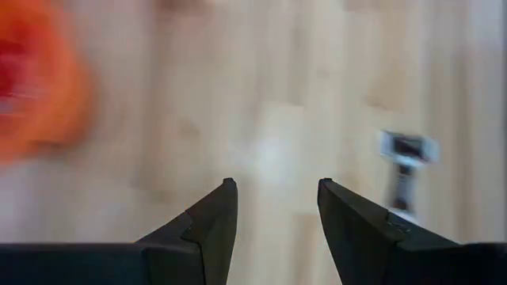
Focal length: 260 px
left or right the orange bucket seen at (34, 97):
left
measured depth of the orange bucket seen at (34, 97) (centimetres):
22
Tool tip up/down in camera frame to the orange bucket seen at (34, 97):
up
